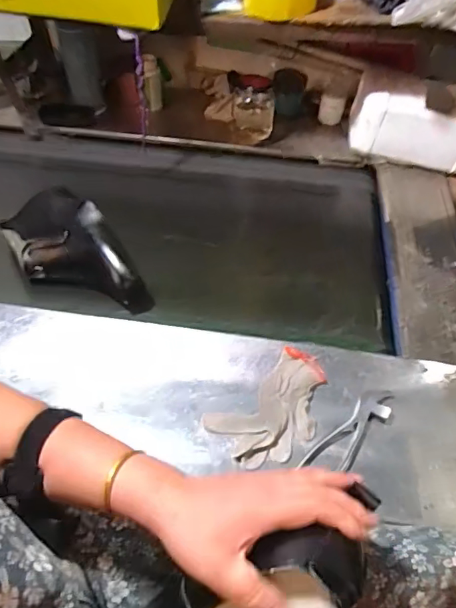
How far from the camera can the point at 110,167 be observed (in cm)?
98.9

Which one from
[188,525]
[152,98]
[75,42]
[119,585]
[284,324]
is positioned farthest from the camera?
[152,98]

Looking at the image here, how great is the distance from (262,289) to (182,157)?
371 millimetres

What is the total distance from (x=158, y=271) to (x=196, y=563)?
0.567 metres

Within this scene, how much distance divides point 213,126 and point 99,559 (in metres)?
0.841

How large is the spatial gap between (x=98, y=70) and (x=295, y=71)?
41.9cm

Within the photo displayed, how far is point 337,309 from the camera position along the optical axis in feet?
2.602

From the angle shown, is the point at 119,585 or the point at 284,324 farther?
the point at 284,324

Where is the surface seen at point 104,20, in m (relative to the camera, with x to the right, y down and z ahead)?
(-0.182, -0.418, 0.748)

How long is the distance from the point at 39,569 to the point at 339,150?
929 mm

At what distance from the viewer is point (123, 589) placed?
0.468m

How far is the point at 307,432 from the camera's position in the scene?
0.627m

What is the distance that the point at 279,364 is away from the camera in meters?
0.675

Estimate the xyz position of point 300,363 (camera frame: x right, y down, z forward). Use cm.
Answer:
(9.7, 8.0, 67.9)

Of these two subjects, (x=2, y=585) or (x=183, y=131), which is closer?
(x=2, y=585)

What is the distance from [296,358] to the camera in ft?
2.242

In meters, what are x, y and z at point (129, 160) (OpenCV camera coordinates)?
(-0.196, -0.284, 1.004)

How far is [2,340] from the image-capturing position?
2.283 feet

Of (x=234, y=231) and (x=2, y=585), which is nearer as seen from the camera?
(x=2, y=585)

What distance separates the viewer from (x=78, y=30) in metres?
0.953

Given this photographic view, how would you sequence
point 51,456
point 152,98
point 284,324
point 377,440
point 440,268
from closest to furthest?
point 51,456 → point 377,440 → point 284,324 → point 440,268 → point 152,98

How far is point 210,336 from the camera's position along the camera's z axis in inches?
27.61

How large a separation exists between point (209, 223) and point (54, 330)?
34.8 centimetres
